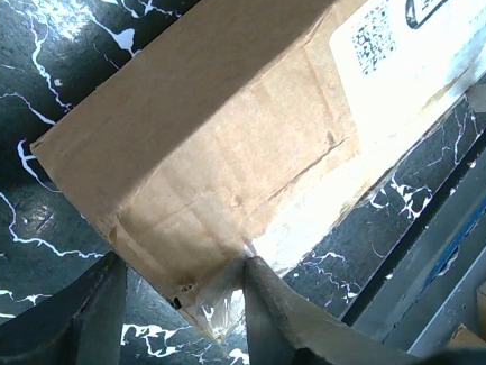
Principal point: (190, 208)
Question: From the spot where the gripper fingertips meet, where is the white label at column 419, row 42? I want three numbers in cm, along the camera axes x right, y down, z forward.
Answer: (7.6, -7.3, -0.8)

